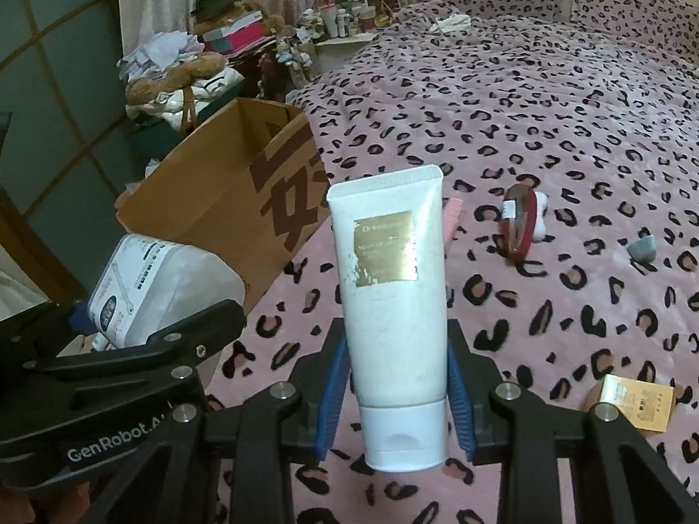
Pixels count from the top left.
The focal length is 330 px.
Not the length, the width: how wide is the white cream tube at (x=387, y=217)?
roughly 3.3 cm
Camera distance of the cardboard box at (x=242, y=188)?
roughly 30.6 cm
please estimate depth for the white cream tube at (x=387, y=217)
roughly 11.4 cm
